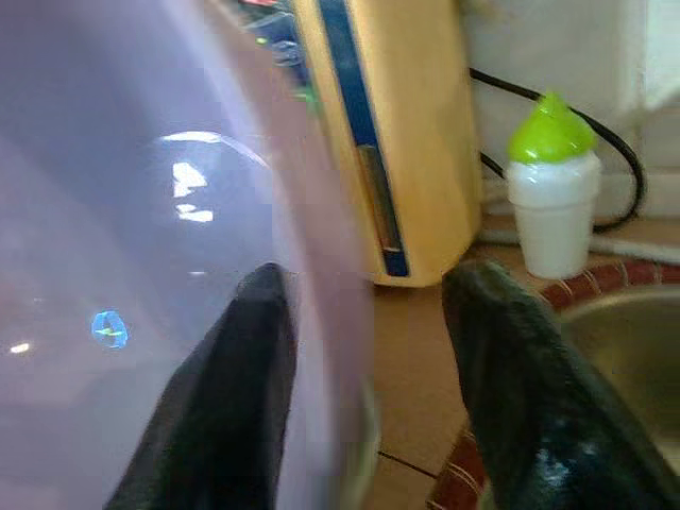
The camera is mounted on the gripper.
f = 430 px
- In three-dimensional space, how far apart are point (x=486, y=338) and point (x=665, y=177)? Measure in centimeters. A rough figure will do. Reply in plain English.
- Measured point to point, point (x=486, y=338) and point (x=665, y=177) are 31 cm apart.
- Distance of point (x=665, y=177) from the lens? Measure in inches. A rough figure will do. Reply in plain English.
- Point (x=665, y=177) is at a depth of 12 in.
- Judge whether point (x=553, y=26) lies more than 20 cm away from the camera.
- Yes.
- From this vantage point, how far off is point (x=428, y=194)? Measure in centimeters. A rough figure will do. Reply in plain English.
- The camera is separated from point (x=428, y=194) by 26 cm.
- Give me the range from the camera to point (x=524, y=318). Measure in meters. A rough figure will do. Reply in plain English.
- Measured from the camera, point (x=524, y=318) is 0.07 m away.
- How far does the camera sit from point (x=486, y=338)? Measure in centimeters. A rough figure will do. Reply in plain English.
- Seen from the camera, point (x=486, y=338) lies at a depth of 8 cm.
